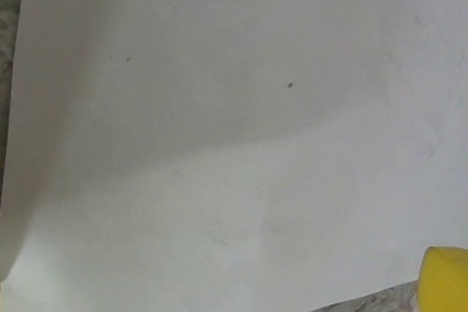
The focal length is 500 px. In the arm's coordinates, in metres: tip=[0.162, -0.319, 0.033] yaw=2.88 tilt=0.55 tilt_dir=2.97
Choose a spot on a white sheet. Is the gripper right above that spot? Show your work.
White sheet: pixel (307, 50)
Where the gripper would land: (159, 217)
Error right in the image ≈ 0.038 m
Error up in the image ≈ 0.032 m
Image right, in the arm's axes = (cos(yaw), sin(yaw)) = (cos(2.88), sin(2.88)) = (-0.966, 0.259)
Image up, in the arm's axes = (-sin(yaw), cos(yaw)) = (-0.259, -0.966)
Move = error right × image right + error up × image up = 0.038 × (-0.966, 0.259) + 0.032 × (-0.259, -0.966) = (-0.045, -0.021) m
Goal = tip + move = (0.162, -0.319) + (-0.045, -0.021) = (0.117, -0.340) m
Length of the move = √((-0.045)² + (-0.021)²) = 0.050 m
Lined up (within 0.02 m)? 0.050 ≥ 0.02, so no
